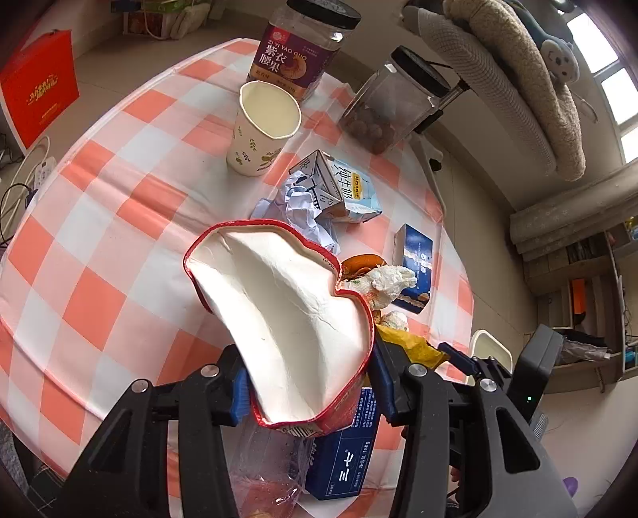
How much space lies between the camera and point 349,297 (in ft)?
0.346

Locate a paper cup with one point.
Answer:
(263, 128)

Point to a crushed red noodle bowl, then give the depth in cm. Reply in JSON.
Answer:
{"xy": [287, 311], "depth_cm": 9.8}

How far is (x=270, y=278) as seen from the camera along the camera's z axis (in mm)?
102

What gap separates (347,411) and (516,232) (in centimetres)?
154.4

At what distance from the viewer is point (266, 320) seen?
9.9 centimetres

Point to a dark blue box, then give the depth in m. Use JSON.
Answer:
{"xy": [347, 450], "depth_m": 0.154}

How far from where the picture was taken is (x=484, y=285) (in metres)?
0.887

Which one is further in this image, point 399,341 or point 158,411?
point 399,341

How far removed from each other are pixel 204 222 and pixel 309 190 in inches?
4.13

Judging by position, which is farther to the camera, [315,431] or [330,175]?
[330,175]

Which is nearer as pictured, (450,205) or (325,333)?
(325,333)

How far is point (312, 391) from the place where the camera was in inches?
3.36

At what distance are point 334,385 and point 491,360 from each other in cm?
23.5

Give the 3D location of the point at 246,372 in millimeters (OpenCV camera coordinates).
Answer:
(-26, 42, 85)

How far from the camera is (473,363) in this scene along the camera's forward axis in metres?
0.212

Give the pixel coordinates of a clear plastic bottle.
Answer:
(267, 466)

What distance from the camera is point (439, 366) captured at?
290 millimetres

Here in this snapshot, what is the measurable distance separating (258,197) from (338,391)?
210mm

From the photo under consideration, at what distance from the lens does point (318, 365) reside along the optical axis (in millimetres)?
89

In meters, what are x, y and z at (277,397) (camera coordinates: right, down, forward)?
(-0.014, 0.051, 0.083)
